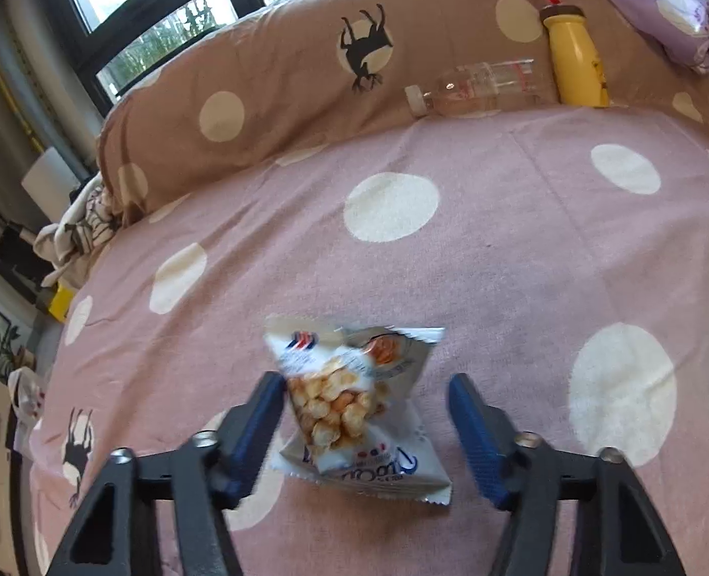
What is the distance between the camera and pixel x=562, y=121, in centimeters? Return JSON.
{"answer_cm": 21.9}
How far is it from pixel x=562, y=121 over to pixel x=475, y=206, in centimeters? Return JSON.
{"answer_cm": 16.7}
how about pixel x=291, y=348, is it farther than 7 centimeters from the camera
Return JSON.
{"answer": true}
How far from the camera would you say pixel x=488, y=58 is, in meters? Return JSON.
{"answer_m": 0.260}
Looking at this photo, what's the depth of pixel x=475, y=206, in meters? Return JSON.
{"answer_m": 0.185}
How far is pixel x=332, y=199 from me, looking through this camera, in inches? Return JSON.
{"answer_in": 9.0}
